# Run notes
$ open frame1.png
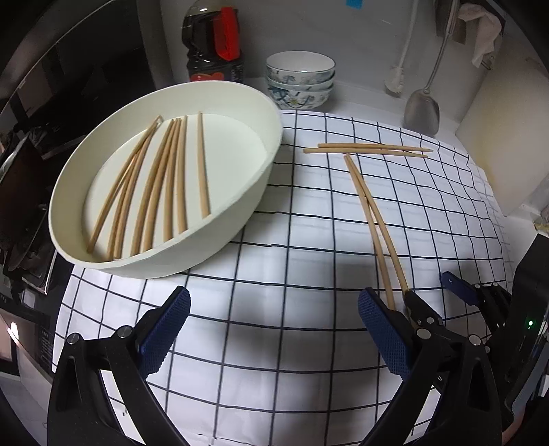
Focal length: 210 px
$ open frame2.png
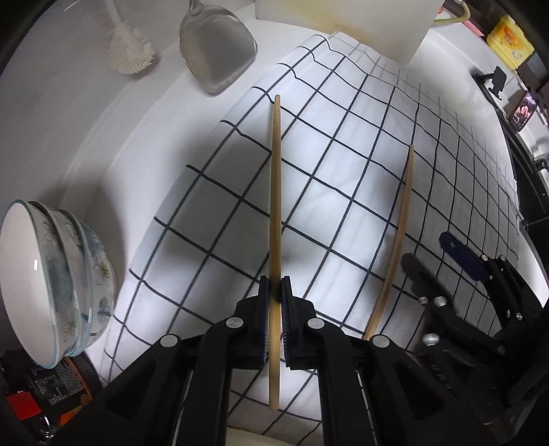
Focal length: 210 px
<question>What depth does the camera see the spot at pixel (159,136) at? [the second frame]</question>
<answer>~7.2 inches.</answer>
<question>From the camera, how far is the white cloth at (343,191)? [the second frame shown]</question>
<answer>~6.8 inches.</answer>
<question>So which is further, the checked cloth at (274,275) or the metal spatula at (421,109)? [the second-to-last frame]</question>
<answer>The metal spatula.</answer>
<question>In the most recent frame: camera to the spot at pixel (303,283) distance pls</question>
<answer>~6.1 inches.</answer>
